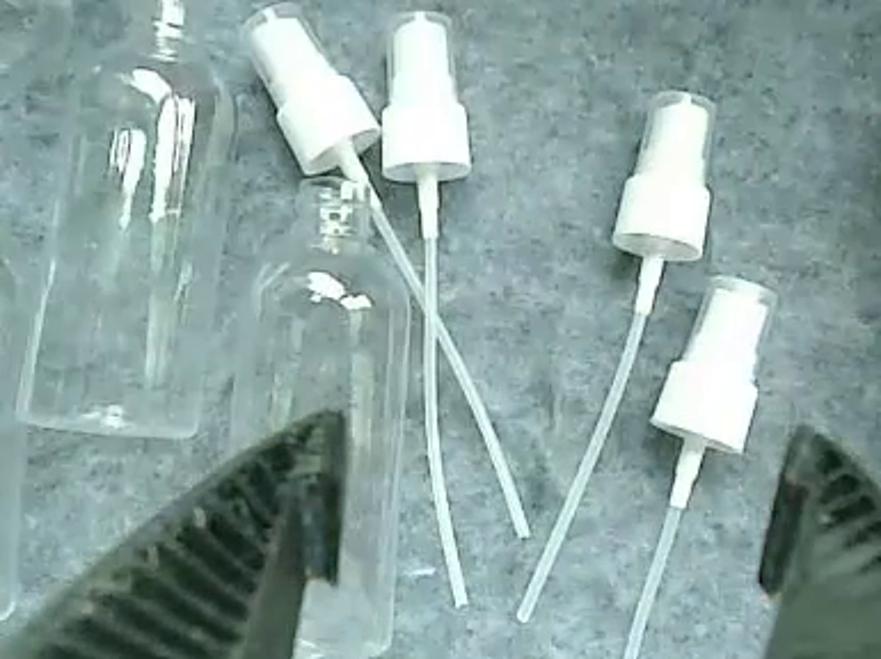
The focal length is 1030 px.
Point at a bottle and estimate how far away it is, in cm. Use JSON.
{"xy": [120, 351], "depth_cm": 26.7}
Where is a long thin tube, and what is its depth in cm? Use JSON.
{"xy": [653, 264], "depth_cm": 26.1}
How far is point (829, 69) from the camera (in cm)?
28.2
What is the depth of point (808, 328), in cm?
27.1
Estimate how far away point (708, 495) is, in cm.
26.4
